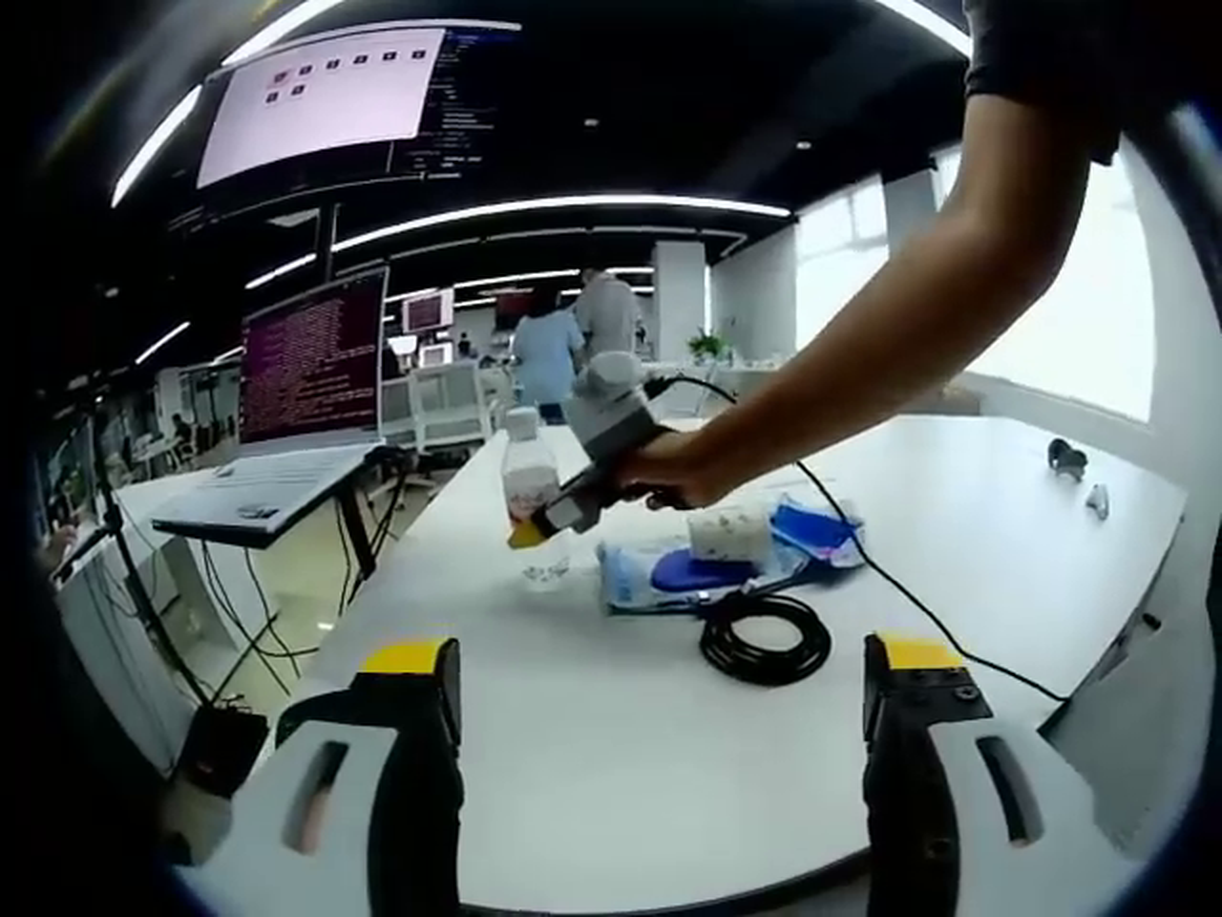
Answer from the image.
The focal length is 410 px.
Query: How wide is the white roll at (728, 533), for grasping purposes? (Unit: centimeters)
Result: It's about 5.6 centimeters across.
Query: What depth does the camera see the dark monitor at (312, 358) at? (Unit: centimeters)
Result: The depth is 42.0 centimeters.
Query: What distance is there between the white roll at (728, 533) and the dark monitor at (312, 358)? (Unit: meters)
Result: It's about 0.622 meters.
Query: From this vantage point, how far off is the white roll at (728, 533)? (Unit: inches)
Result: Its depth is about 16.1 inches.
